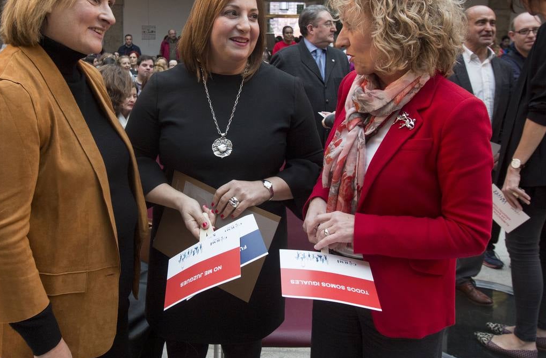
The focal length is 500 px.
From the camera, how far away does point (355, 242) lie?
1216mm

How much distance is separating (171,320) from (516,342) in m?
1.93

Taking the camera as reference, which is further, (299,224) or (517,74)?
(517,74)

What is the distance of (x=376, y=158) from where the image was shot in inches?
48.4

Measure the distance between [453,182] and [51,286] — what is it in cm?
99

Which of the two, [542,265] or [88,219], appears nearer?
[88,219]

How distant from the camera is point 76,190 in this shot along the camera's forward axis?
47.3 inches

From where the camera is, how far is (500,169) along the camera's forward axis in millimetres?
2521

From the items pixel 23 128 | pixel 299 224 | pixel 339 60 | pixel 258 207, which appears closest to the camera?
pixel 23 128

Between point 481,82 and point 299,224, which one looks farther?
point 481,82

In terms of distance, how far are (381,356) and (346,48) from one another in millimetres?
799

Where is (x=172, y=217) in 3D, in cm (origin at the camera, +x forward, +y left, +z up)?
(160, 33, -12)

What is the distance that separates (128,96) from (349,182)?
8.27 feet

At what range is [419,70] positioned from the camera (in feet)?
3.92

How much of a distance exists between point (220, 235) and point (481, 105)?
2.29 feet

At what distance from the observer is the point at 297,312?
84.4 inches

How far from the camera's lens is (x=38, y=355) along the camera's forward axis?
117 centimetres

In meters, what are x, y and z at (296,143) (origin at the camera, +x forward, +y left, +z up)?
(1.68, -0.08, 0.12)

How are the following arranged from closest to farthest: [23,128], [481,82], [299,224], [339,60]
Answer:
[23,128] < [299,224] < [481,82] < [339,60]

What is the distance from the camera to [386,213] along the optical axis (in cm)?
125

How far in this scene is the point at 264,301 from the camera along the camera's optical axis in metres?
1.66

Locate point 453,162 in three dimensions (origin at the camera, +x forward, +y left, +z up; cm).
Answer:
(115, -40, 4)

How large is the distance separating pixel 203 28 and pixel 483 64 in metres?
2.14
